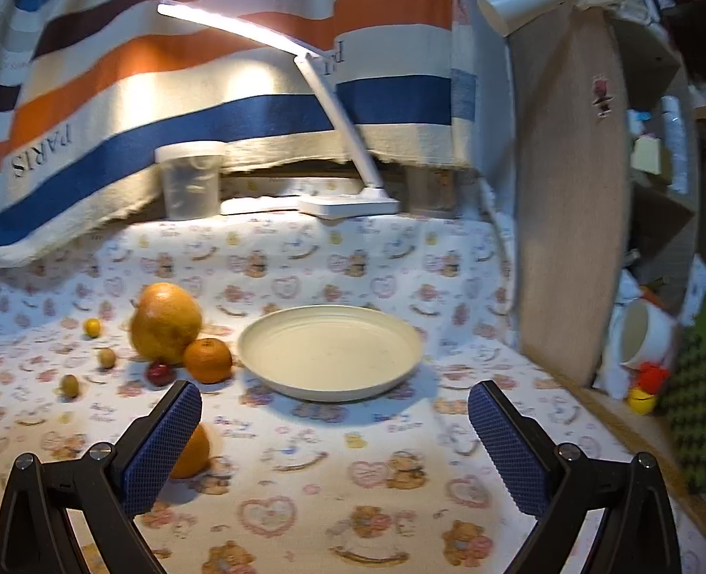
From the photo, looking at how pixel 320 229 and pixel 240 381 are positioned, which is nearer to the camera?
pixel 240 381

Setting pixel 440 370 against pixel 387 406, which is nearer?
pixel 387 406

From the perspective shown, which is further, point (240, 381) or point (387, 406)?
point (240, 381)

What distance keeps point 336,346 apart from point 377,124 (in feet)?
0.928

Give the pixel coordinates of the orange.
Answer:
[191, 452]

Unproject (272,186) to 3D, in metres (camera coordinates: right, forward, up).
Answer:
(-0.129, 0.491, 0.164)

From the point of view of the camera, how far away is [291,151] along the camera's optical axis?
0.456 m

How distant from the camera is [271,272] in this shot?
411 mm

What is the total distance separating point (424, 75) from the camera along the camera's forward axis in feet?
1.060

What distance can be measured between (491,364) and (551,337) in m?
0.089

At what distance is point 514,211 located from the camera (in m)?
0.430

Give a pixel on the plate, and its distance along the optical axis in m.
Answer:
(330,349), 0.352 m

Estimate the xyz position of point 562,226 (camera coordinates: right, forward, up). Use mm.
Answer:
(259, 329, 74)

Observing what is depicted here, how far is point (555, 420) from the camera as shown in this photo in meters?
0.245

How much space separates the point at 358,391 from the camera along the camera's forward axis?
0.250m

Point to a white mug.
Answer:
(647, 337)

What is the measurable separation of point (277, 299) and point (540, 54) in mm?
516

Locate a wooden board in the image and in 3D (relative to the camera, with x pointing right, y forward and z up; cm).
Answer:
(568, 229), at (26.2, 32.0, 6.9)

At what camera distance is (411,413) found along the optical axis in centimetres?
25.6

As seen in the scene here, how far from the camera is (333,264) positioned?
0.421 m

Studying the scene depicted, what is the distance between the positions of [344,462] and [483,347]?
0.309 meters
